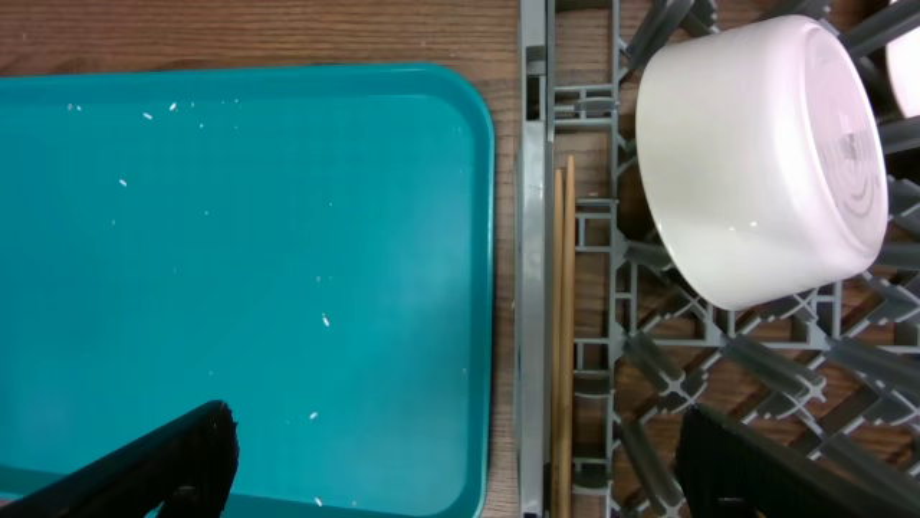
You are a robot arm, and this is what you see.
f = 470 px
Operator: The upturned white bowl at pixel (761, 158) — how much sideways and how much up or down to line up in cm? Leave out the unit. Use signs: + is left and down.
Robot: -9.9, -3.8
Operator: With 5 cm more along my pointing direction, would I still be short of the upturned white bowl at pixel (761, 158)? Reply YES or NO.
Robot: YES.
